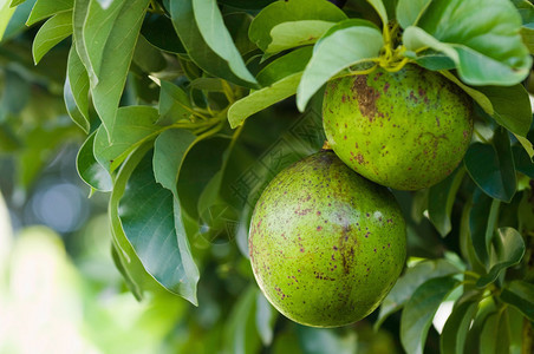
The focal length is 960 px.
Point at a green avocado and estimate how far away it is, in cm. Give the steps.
Position in the image: (325, 242)
Opposite edges: (316, 155), (337, 325)
Span in the image = √((337 - 316)² + (325 - 155)²) = 171 px
Real span ≈ 9.8 cm
Distance = focal length · real span / span in the image = 960 · 9.8 / 171 = 55.0 cm
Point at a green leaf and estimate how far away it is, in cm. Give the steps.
Position in the image: (119, 237)
Opposite edges: (134, 151), (136, 296)
Span in the image = √((136 - 134)² + (296 - 151)²) = 145 px
Real span ≈ 9.8 cm
Distance = focal length · real span / span in the image = 960 · 9.8 / 145 = 64.9 cm
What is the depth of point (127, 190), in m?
0.618
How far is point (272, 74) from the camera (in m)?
0.530
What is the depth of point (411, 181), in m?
0.540
